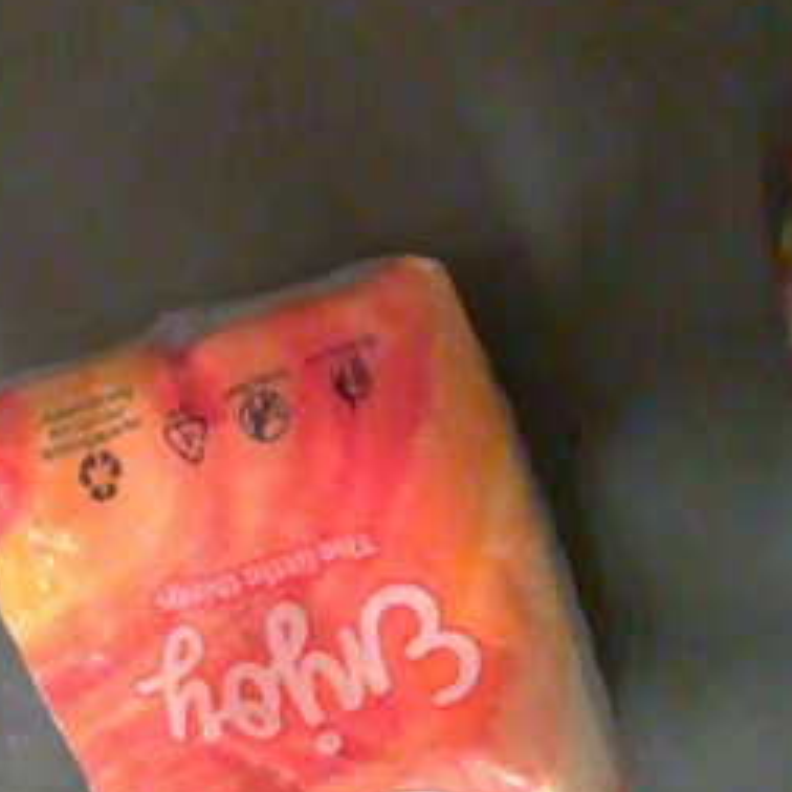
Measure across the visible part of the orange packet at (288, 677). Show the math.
Physical size ≈ 4.9 cm
Edge pixels: (81, 761), (561, 567)
Size in pixels = √((561 − 81)² + (761 − 567)²) = 518 px
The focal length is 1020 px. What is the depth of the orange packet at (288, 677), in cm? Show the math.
Distance from the camera = focal length × physical size ÷ size in pixels = 1020 × 4.9 ÷ 518 = 9.6 cm
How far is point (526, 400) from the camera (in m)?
0.12
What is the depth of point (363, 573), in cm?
9.0
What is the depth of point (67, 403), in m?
0.09
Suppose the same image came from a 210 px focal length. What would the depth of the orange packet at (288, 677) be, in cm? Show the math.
Distance from the camera = focal length × physical size ÷ size in pixels = 210 × 4.9 ÷ 518 = 2.0 cm
